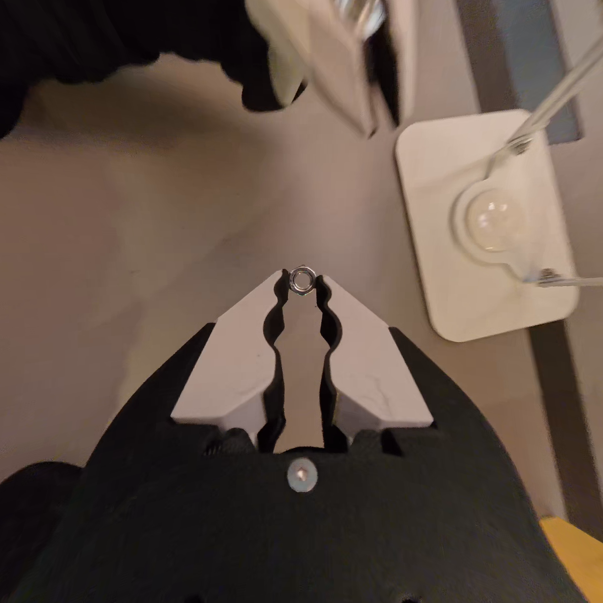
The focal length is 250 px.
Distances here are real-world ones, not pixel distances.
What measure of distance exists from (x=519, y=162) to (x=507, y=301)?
0.148 meters

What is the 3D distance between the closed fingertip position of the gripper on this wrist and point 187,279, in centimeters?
13.2

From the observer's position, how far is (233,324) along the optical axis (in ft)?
0.311

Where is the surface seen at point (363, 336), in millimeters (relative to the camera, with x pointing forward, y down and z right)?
(90, 12, 22)

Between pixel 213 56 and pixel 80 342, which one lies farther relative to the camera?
pixel 80 342

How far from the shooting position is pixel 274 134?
247mm

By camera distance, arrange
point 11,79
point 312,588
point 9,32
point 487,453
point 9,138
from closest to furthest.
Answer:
point 312,588
point 487,453
point 9,32
point 11,79
point 9,138

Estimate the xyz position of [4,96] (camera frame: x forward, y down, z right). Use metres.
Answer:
(0.212, -0.172, -0.248)

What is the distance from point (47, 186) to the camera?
22.3 centimetres

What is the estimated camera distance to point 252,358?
81mm

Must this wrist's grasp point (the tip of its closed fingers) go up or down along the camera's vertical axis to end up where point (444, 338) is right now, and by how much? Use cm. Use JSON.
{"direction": "down", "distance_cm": 5.2}

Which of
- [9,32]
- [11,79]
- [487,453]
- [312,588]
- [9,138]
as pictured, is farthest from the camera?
[9,138]

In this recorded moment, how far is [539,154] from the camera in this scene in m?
0.271

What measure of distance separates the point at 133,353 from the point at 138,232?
109 mm

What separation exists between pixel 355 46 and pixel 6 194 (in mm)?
305

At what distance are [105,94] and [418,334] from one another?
14.63 inches

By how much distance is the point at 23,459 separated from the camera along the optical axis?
8.31 inches

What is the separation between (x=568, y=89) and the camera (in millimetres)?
187

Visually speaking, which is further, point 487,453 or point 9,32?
point 9,32

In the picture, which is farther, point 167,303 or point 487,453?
point 167,303

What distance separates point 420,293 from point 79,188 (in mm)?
333

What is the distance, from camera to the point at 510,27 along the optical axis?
27.9 cm

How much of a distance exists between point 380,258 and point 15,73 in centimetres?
32.7

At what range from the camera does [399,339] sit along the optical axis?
8.9cm

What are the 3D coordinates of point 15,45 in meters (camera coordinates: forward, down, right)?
(0.173, -0.175, -0.196)

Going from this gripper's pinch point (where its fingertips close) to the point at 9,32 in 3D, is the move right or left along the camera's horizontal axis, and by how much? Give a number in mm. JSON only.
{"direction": "left", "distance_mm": 193}

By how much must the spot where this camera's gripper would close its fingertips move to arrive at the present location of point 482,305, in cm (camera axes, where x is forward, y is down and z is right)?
(10.6, 1.9, 18.5)
